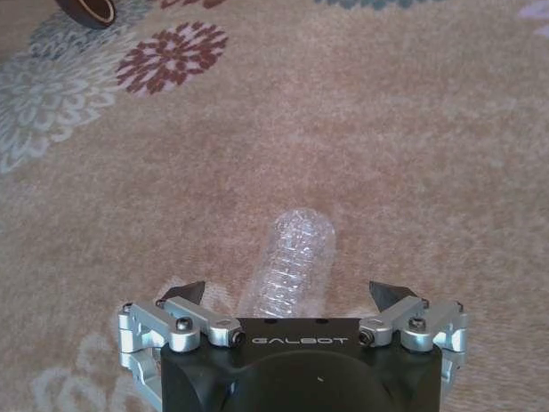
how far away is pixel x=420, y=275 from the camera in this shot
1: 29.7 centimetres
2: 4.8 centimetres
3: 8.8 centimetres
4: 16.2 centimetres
1
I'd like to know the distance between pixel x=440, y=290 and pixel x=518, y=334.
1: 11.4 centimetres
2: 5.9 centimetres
2
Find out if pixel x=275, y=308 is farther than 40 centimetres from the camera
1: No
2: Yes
1
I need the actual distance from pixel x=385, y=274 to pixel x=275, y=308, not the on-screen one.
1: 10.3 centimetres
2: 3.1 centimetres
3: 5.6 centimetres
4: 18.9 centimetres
1
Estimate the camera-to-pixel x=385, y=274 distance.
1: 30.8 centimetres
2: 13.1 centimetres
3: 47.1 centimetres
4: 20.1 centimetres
1
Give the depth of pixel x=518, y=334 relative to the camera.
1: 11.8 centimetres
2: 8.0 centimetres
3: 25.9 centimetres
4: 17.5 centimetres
3
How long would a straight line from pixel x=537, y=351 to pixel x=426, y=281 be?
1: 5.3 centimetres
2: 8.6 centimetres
2
